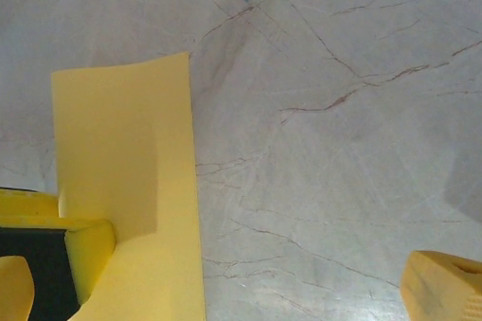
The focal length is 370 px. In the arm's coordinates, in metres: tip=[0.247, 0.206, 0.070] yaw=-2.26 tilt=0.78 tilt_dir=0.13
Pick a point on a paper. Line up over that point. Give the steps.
Paper: at (124, 152)
Going straight down, the gripper lands at: (307, 231)
Offset right in the image ≈ -0.096 m
Offset up in the image ≈ 0.031 m
Image right, in the arm's axes = (cos(yaw), sin(yaw)) = (cos(-2.26), sin(-2.26)) = (-0.636, -0.772)
Image up, in the arm's axes = (-sin(yaw), cos(yaw)) = (0.772, -0.636)
Move = offset right × image right + offset up × image up = -0.096 × (-0.636, -0.772) + 0.031 × (0.772, -0.636) = (0.085, 0.054) m
Goal = tip + move = (0.247, 0.206) + (0.085, 0.054) = (0.332, 0.260) m
Length of the move = √(0.085² + 0.054²) = 0.101 m
Lined up before moving (within 0.02 m)? 0.101 ≥ 0.02, so no
